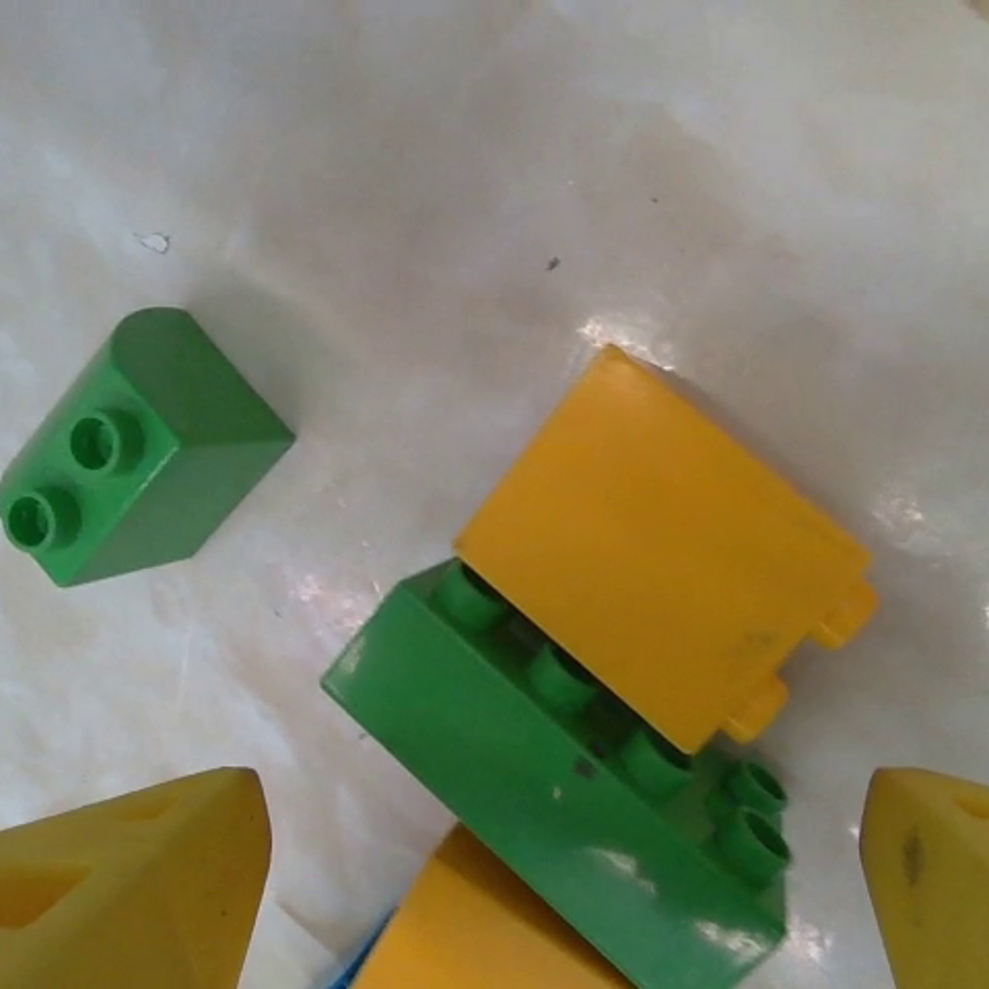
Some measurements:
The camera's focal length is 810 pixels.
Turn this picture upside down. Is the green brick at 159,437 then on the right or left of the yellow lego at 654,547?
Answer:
Right
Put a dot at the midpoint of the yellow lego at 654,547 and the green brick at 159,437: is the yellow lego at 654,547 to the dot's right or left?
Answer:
Right
